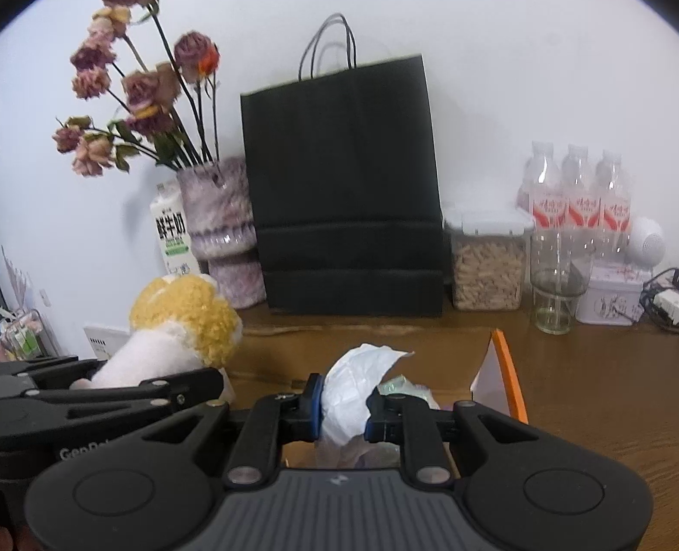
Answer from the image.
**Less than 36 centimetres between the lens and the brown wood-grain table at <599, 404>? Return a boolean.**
true

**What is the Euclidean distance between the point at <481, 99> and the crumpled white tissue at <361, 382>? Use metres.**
0.445 metres

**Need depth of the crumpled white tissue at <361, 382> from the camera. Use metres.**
0.115 metres

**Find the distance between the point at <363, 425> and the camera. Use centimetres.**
10.2 centimetres

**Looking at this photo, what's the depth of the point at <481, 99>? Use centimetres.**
38.1 centimetres

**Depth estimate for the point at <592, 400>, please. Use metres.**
0.213 metres

